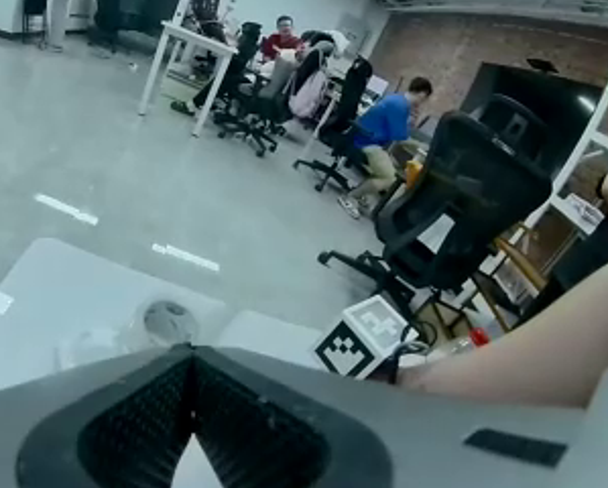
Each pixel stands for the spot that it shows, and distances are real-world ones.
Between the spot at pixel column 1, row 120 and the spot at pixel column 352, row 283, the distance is 7.3 feet.
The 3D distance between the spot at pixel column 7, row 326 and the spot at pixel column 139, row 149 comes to 5.4 feet.
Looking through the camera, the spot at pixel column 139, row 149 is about 5.4 feet away.
